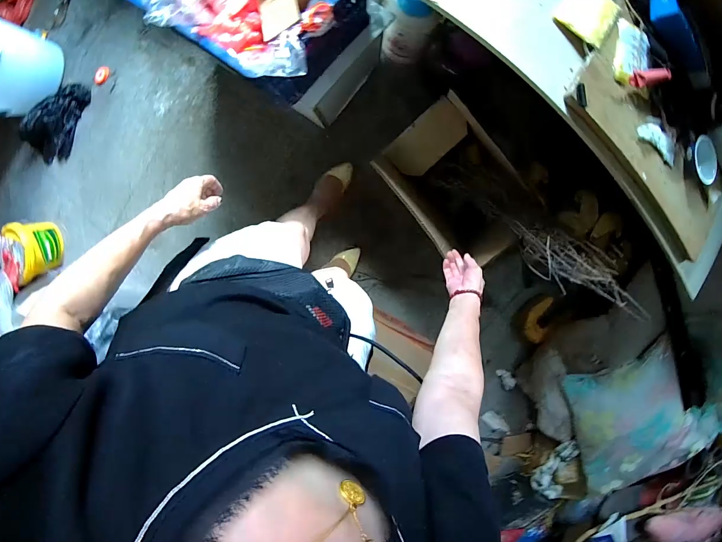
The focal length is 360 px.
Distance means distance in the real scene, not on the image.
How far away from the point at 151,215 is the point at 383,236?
3.005 feet

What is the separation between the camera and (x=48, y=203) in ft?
4.032

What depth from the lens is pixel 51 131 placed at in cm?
109.6

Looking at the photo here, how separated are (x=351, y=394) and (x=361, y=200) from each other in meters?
1.015

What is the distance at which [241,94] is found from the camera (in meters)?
1.117

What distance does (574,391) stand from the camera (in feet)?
3.694

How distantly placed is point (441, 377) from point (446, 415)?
0.079 m

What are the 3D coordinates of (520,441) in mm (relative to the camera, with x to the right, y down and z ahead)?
(747, 775, 1423)

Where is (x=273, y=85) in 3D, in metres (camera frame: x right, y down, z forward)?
(-0.294, -0.649, 1.127)

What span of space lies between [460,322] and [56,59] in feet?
6.338

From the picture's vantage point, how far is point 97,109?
1.135m

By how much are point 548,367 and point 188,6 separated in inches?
61.60

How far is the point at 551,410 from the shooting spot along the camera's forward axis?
1.218 m

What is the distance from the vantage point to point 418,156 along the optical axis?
3.008 feet

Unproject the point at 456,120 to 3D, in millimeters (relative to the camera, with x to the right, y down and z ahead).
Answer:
(254, -389, 865)

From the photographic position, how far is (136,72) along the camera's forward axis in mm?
1085

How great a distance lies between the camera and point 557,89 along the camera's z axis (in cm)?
47.8

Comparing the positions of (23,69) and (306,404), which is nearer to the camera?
(306,404)

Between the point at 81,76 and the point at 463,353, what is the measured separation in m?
1.766
